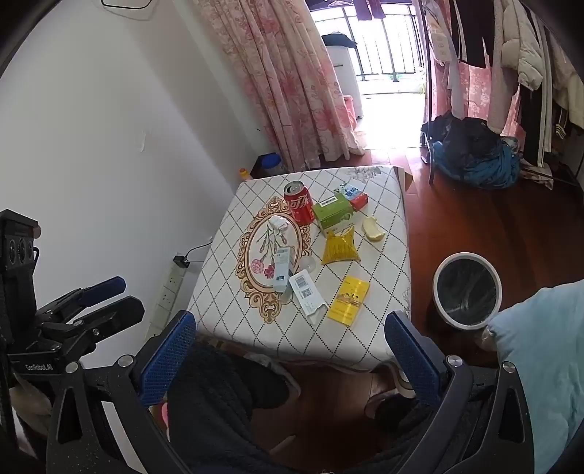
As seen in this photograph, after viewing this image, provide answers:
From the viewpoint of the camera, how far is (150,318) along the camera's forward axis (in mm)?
785

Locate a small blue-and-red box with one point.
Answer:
(352, 195)

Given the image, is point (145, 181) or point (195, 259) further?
point (195, 259)

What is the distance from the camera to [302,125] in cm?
123.8

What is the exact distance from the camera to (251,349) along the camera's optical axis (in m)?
0.506

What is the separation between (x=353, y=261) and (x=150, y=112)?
1.048 metres

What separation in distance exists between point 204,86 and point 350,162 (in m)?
1.088

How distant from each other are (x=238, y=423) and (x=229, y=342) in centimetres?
23.0

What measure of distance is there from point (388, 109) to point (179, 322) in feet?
7.825

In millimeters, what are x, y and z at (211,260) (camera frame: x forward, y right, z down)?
(655, -244, 42)

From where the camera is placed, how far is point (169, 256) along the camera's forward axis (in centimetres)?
91.6

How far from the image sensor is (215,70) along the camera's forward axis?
1.076 m

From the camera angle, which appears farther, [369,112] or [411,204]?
[369,112]

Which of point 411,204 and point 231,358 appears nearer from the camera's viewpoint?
point 231,358

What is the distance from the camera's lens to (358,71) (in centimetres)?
203.6

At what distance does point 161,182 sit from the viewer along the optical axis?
2.833 feet

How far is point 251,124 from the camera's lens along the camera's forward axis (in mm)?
1441

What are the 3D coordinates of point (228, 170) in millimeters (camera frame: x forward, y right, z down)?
(1334, -402, -482)
